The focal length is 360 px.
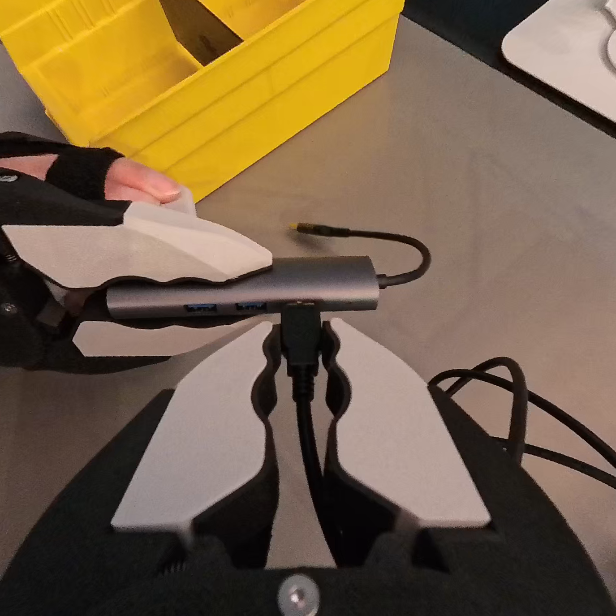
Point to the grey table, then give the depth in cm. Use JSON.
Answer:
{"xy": [526, 242], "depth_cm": 29.0}

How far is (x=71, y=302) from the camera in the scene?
16.9 centimetres

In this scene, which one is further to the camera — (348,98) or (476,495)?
(348,98)

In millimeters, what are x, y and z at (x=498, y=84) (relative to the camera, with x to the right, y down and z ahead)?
(173, -200, 358)

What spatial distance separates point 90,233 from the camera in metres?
0.13

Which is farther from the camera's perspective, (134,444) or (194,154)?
(194,154)

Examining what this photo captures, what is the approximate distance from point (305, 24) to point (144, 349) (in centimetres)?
25.2

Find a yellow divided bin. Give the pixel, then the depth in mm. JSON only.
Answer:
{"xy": [200, 37], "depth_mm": 352}

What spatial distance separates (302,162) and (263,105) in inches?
2.28

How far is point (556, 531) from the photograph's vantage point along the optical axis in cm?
5.9

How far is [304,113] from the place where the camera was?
1.126 ft

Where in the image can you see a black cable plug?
(299, 337)

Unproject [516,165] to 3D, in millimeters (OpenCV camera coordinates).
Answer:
(174, -116, 320)

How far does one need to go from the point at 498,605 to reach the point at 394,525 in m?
0.02

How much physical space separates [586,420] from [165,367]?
0.30m

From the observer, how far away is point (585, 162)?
0.31 meters

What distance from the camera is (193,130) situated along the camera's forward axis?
10.96 inches

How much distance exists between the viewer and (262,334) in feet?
0.38

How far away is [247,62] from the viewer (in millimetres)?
266
